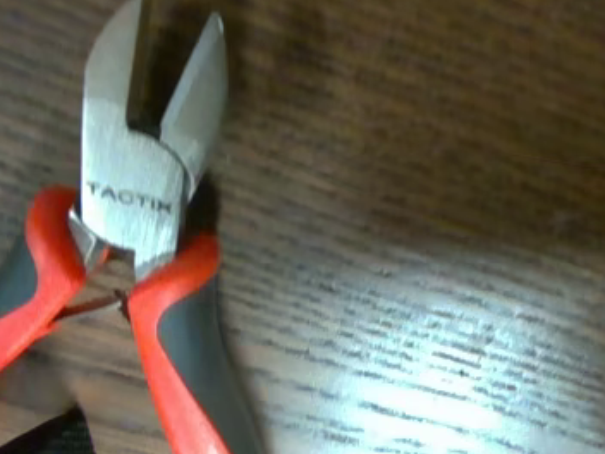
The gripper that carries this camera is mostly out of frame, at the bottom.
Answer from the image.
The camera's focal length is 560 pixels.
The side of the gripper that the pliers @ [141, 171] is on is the left.
